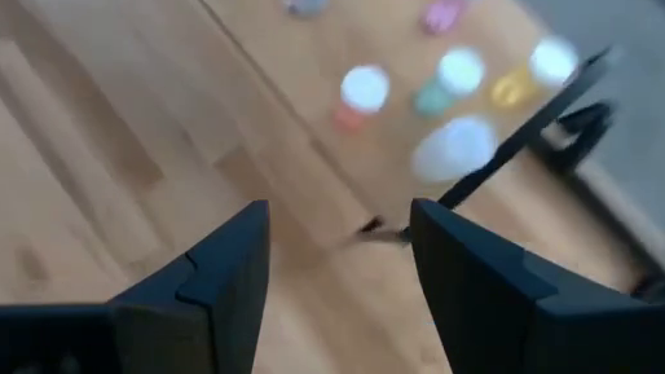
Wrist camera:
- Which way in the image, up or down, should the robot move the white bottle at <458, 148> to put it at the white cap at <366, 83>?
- up
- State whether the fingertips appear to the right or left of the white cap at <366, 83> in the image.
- left
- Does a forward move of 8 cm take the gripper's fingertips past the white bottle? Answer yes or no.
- no
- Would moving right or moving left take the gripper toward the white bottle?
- right
